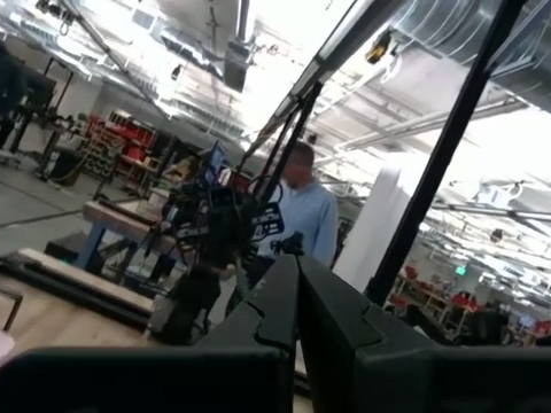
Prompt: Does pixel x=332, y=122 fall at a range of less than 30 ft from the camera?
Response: Yes

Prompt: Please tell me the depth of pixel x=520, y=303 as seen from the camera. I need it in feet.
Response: Roughly 16.1 ft

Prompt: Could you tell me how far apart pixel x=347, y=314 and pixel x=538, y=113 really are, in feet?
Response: Roughly 12.5 ft

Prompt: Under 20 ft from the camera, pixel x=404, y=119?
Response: Yes

